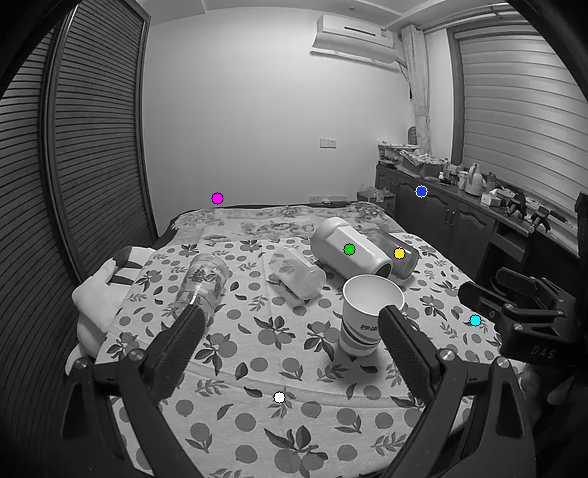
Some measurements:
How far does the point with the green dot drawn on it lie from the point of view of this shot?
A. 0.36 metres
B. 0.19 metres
A
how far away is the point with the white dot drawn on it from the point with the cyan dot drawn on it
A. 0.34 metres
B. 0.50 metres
A
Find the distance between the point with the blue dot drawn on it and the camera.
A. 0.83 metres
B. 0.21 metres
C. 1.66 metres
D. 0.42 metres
C
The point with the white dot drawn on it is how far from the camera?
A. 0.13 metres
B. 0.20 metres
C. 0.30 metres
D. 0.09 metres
B
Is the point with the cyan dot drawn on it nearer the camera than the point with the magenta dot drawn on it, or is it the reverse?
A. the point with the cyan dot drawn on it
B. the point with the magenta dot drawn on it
A
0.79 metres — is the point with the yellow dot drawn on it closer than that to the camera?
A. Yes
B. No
A
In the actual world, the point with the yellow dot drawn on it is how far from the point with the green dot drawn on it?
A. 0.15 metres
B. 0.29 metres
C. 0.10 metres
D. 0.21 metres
C
